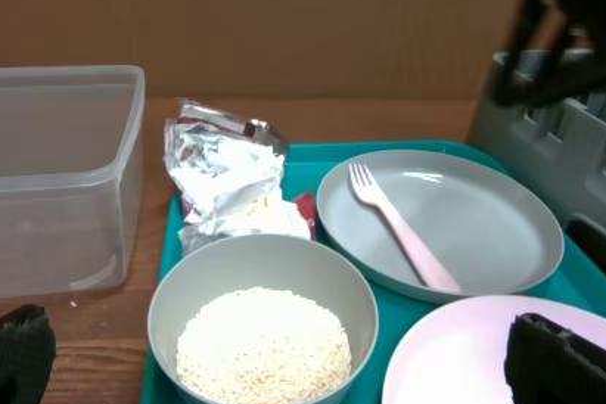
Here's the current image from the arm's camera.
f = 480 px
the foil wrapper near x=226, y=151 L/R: left
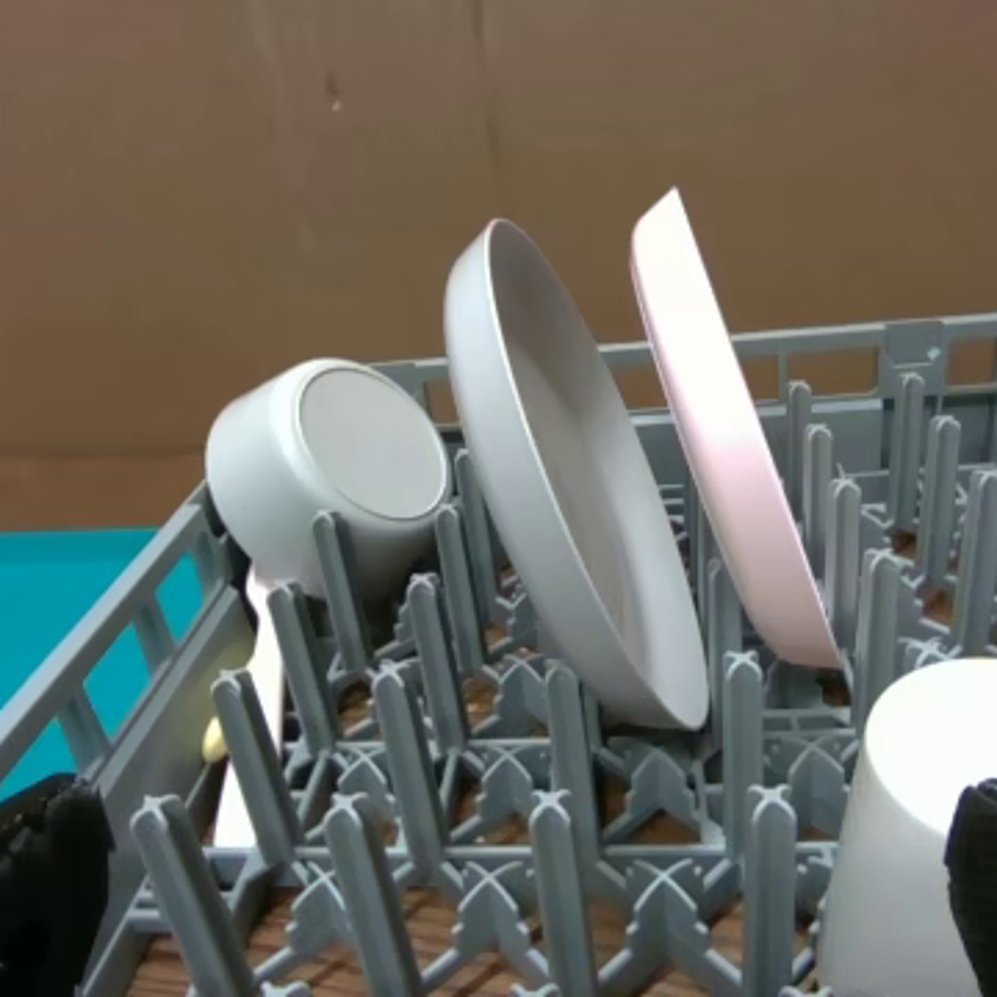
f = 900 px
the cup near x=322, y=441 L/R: left
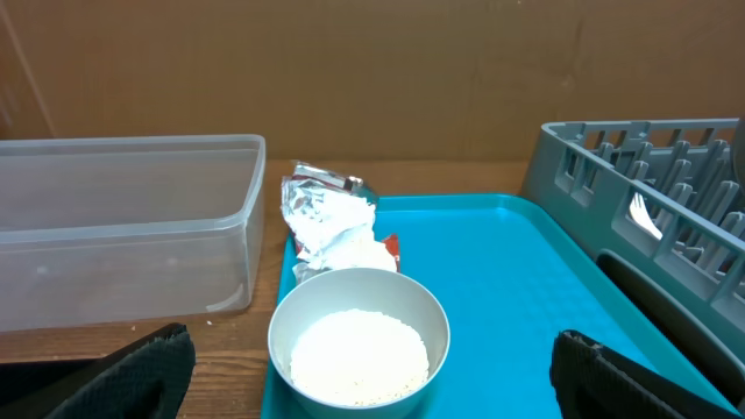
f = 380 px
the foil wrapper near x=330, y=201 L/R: left
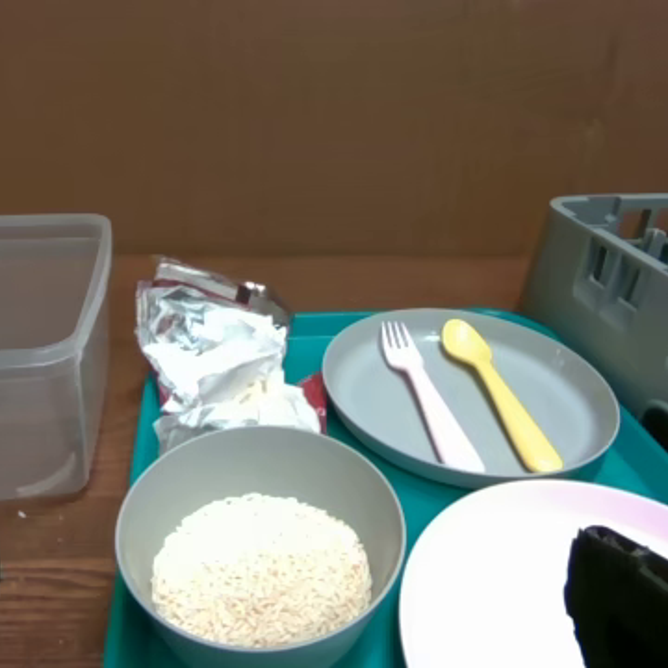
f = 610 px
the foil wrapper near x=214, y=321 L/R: left
